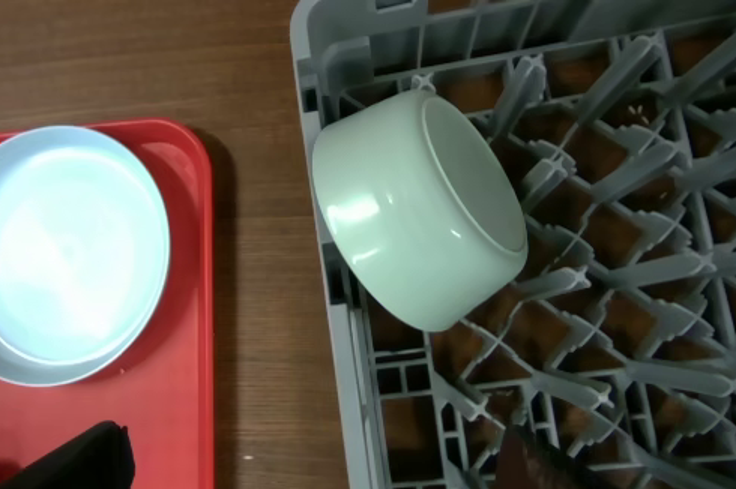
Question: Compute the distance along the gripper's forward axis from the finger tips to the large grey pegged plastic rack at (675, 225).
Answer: roughly 181 millimetres

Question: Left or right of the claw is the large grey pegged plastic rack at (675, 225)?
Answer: right

